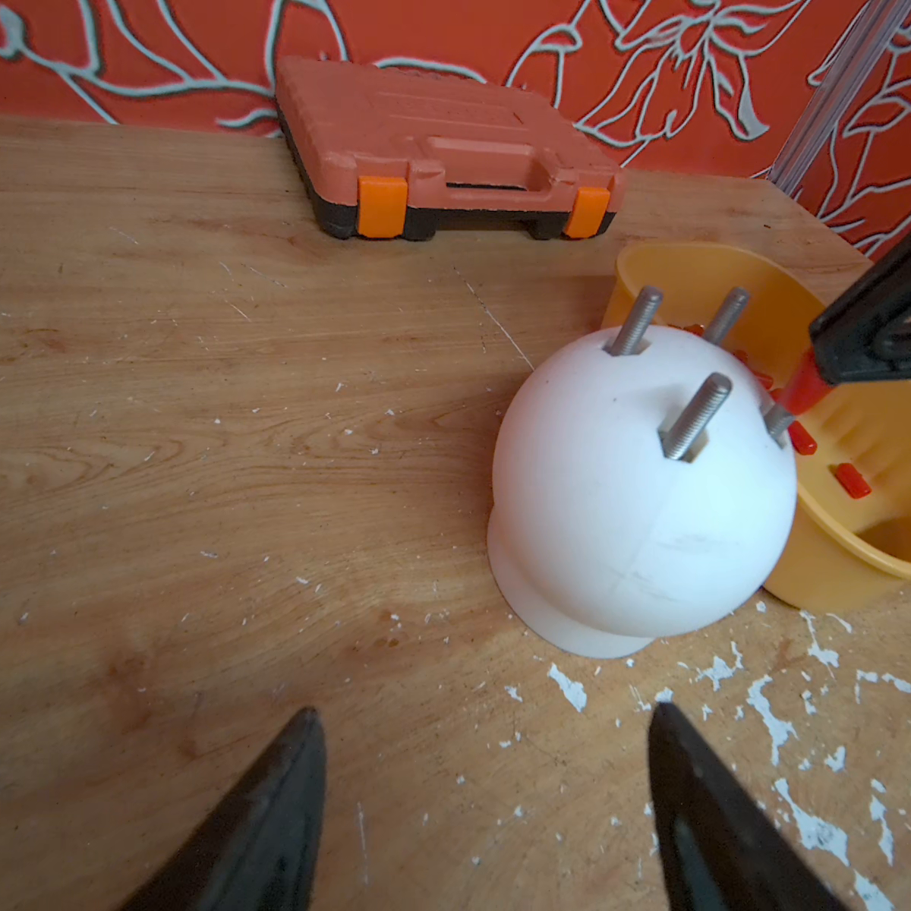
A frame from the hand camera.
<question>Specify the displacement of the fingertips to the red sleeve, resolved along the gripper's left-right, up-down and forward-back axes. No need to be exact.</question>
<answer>Right: 0.10 m, then up: 0.03 m, then forward: 0.09 m.</answer>
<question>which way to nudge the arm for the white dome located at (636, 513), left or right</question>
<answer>Right.</answer>
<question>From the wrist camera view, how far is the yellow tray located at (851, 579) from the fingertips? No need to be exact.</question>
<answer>Roughly 0.21 m.</answer>
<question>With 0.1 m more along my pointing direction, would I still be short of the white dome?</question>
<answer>No.</answer>
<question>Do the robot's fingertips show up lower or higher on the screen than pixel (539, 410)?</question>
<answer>Lower.</answer>
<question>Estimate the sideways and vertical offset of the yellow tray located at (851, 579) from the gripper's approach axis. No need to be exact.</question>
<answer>Right: 0.17 m, then down: 0.07 m.</answer>
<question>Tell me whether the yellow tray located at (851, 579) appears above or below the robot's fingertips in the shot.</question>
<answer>Above.</answer>
